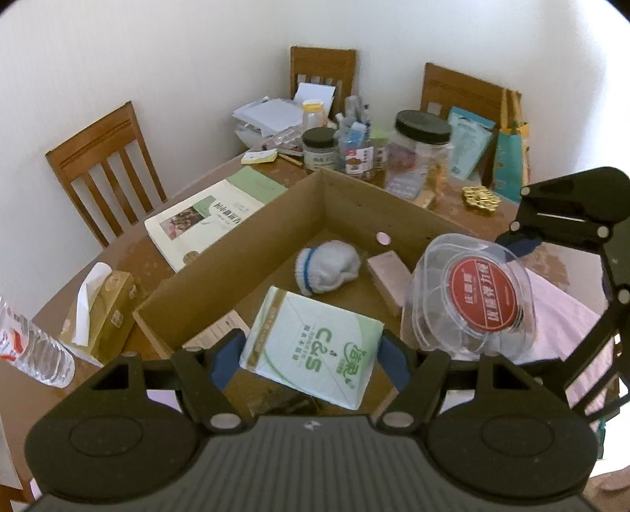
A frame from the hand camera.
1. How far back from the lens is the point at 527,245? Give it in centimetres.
14.7 cm.
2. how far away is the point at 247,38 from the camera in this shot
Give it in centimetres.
That's 103.1 cm.
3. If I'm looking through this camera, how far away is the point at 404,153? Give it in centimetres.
It's about 40.4 cm away.
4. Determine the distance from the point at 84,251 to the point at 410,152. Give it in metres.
Somewhere around 1.210 m.
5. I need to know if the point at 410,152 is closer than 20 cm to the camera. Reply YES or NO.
NO
